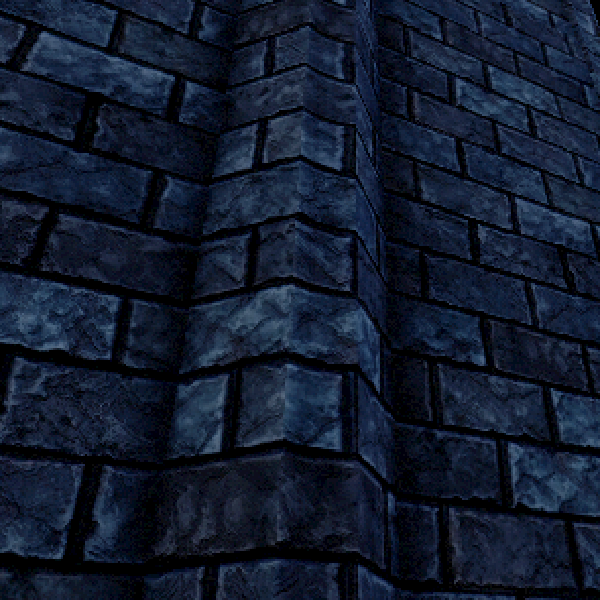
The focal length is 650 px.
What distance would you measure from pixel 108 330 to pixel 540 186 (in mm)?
1615

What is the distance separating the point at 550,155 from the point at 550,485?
138 cm

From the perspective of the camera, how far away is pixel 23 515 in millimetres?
1196

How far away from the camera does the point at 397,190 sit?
6.54 feet

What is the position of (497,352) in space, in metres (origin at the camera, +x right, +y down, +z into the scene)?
(0.56, 0.15, 1.78)

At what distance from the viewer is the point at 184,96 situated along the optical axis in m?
1.88

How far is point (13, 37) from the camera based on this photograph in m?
1.77

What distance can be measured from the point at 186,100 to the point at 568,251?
1326 mm

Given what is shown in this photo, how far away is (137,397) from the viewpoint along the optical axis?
1372mm

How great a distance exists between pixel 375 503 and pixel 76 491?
1.80 feet

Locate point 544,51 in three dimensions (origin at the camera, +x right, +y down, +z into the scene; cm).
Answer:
(114, -116, 289)

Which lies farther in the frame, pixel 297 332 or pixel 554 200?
pixel 554 200

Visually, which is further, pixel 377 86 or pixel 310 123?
pixel 377 86

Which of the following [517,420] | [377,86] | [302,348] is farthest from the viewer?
[377,86]

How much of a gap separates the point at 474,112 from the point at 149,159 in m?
1.29

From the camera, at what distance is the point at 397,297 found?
1756 millimetres

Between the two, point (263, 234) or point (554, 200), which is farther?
point (554, 200)

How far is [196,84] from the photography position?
192cm

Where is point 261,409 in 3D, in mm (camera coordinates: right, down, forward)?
(-65, 210, 1269)

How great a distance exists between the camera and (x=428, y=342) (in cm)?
171

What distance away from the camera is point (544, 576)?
145 cm

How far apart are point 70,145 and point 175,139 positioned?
0.26 meters

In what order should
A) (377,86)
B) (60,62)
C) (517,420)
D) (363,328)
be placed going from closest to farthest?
(363,328), (517,420), (60,62), (377,86)
